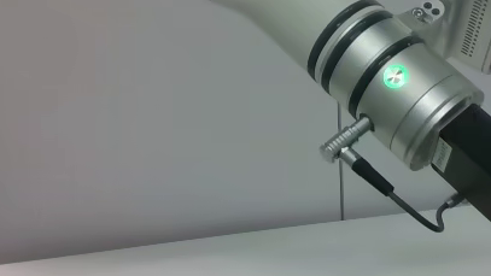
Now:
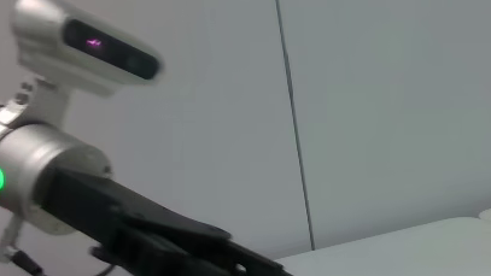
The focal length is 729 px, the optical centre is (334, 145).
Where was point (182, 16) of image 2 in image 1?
out of view
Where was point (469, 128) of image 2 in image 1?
out of view
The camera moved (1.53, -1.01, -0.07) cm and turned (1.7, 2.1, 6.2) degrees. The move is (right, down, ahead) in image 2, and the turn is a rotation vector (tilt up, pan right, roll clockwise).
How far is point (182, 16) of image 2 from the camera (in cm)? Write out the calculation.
In image 1: out of view, so can't triangulate
Depth by eye: about 80.8 cm
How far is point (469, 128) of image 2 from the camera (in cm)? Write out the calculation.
In image 1: out of view, so can't triangulate
Depth by eye: about 94.1 cm
